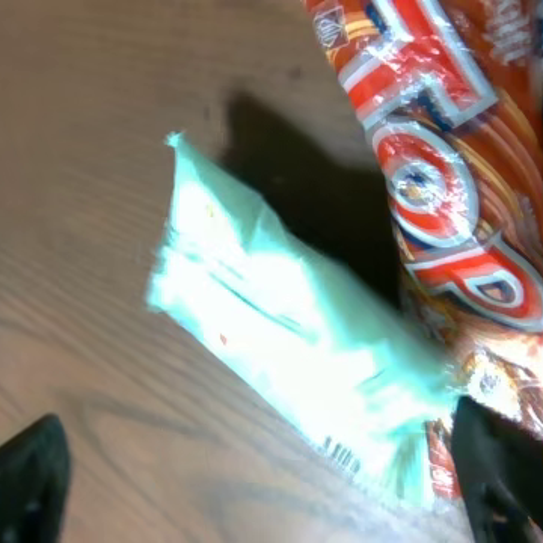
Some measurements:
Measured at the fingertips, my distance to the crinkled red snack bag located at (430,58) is 3.8 inches.
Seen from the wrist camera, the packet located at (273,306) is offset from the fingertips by 0.3 inches to the right.
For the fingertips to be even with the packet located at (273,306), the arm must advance 2.1 inches.
